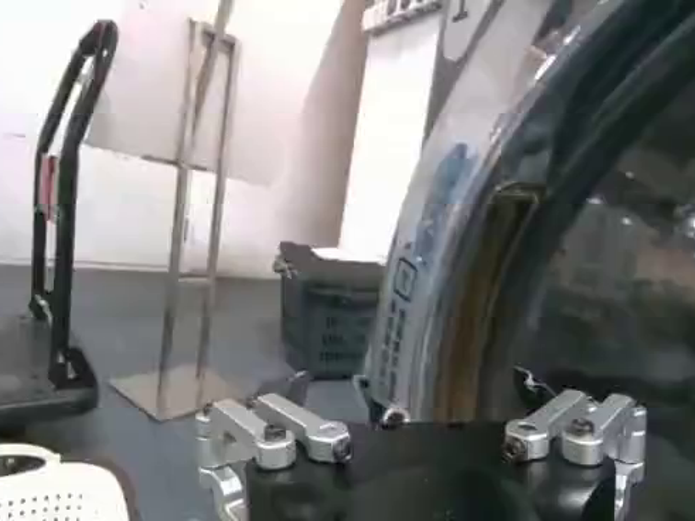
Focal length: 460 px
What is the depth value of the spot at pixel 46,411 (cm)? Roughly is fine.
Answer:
84 centimeters
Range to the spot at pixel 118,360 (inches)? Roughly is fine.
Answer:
61 inches
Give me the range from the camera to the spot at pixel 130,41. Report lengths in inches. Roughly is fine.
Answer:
48 inches
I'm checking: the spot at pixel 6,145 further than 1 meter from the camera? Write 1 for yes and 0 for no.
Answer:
1
